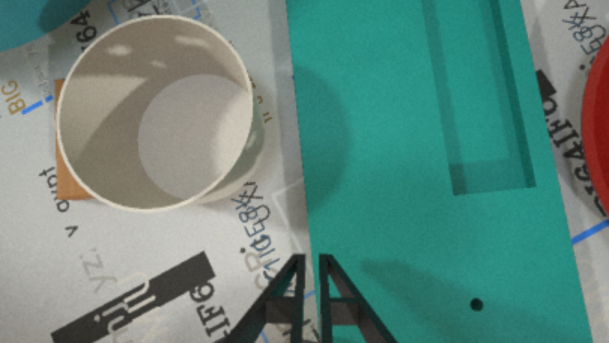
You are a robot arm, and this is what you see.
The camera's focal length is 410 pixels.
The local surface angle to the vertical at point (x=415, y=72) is 90°.
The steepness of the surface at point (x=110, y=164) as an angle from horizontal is 85°.
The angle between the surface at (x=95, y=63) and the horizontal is 85°.
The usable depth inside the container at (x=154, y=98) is 2 inches.
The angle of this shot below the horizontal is 82°.
